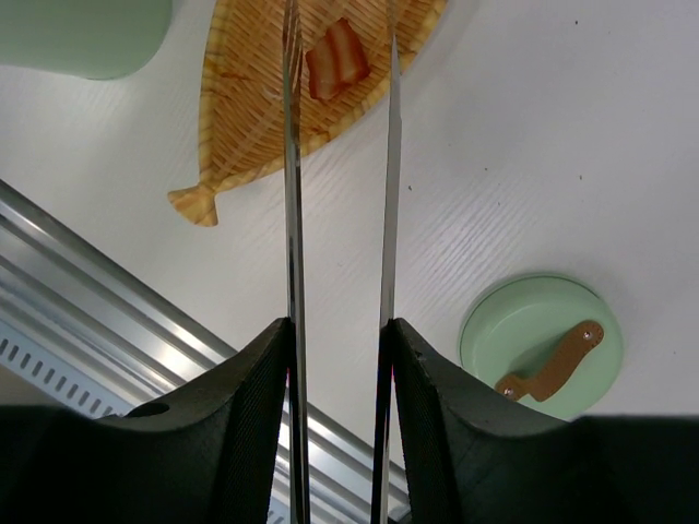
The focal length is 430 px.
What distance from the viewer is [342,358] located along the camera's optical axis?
326 mm

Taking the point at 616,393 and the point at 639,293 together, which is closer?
the point at 639,293

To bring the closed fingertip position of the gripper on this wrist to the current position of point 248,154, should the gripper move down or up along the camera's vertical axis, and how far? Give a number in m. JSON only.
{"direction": "up", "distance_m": 0.086}

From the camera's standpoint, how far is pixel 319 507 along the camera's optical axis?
0.372 meters

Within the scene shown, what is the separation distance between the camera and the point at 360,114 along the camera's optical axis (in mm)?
240

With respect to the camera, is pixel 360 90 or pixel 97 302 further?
pixel 97 302

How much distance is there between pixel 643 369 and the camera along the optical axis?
0.309 metres

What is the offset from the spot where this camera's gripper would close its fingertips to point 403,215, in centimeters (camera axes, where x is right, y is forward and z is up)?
(4.0, 13.9, 5.4)

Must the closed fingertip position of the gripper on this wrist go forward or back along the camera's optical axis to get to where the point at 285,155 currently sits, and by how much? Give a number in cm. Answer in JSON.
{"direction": "forward", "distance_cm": 11.0}

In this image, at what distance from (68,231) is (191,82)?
0.147 metres

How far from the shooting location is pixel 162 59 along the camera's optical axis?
0.882ft

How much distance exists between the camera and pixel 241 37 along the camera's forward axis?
24.1 centimetres

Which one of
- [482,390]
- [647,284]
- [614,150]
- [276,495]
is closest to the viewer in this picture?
[482,390]

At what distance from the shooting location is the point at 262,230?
30.0 cm

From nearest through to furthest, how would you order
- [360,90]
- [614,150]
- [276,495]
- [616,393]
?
[360,90], [614,150], [616,393], [276,495]

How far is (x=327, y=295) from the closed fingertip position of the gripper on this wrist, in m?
0.162

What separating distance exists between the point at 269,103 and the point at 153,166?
0.096m

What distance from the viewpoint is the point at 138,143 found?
0.942 ft

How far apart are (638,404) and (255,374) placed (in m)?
0.337

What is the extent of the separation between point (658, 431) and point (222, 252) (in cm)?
29.8

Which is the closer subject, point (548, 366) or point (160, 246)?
point (548, 366)

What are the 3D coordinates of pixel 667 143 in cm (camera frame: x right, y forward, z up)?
(19.6, 26.0, 7.5)

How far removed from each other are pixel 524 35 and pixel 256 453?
266 mm

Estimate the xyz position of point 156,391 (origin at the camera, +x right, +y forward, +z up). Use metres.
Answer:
(-0.157, 0.347, -0.102)

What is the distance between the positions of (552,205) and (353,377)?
0.616 feet

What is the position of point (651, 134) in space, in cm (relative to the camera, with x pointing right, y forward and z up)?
(18.5, 25.9, 8.0)

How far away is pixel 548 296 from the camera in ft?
0.915
